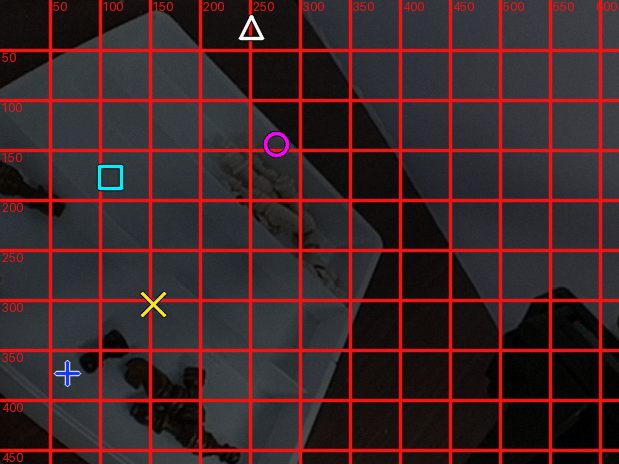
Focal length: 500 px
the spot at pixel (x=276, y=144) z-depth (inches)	15.4
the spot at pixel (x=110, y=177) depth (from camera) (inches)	12.3
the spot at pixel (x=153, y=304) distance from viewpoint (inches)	11.6
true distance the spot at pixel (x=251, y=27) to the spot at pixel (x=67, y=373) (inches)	15.9
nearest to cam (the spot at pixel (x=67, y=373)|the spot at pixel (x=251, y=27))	spot at pixel (x=67, y=373)
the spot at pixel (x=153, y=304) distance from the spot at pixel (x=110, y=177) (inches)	3.5
